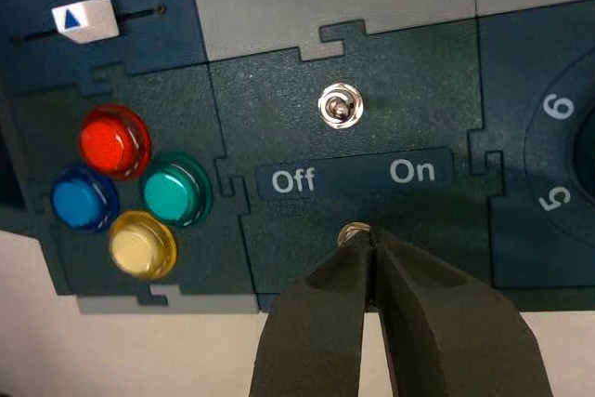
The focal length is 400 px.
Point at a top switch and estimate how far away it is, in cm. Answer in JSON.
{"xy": [85, 22], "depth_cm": 14.1}
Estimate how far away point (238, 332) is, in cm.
19.6
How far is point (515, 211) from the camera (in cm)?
14.2
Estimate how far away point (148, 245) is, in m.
0.170
